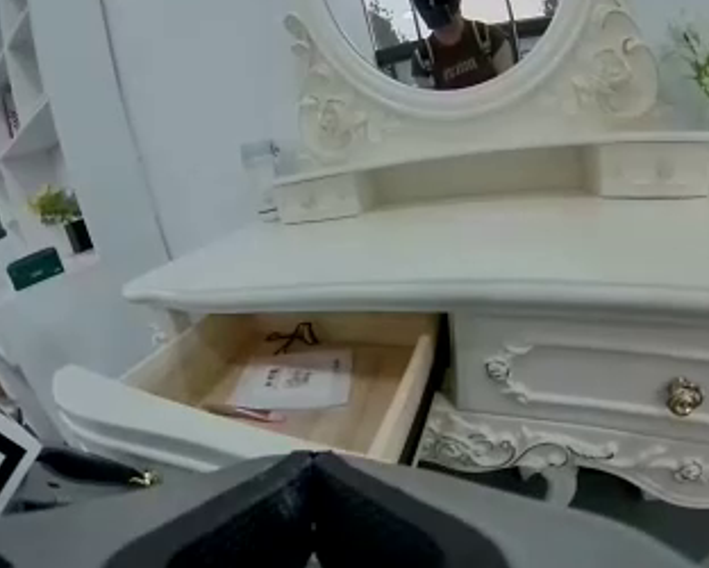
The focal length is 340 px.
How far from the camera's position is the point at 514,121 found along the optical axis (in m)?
0.535

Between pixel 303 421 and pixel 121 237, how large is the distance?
94.5 cm

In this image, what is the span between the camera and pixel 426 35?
1.828 feet

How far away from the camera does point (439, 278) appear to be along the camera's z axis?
0.286 meters

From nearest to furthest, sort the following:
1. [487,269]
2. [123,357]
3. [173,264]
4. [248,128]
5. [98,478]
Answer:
[98,478]
[487,269]
[173,264]
[248,128]
[123,357]

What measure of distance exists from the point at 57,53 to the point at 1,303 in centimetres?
75.5

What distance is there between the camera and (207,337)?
44.9 cm

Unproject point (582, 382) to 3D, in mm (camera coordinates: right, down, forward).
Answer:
(203, 86, 272)

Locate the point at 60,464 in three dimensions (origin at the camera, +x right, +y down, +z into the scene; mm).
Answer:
(-205, 131, 172)

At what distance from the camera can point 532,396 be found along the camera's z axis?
0.983 ft

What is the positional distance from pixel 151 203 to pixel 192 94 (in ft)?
1.391

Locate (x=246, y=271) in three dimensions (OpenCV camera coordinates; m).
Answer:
(-0.137, -0.016, 0.418)

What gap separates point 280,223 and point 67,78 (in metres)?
0.844

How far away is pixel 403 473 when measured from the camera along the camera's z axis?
9.0 centimetres

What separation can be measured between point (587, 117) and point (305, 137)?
1.751 feet

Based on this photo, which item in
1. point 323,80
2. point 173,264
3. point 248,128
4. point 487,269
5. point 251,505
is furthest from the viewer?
point 248,128

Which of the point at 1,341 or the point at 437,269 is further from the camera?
the point at 1,341

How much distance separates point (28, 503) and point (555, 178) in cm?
72.9

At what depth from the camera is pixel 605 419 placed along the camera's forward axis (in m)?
0.272

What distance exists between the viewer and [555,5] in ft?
1.459

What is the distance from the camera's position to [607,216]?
1.205 feet

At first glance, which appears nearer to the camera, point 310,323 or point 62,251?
point 310,323

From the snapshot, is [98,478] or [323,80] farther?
[323,80]
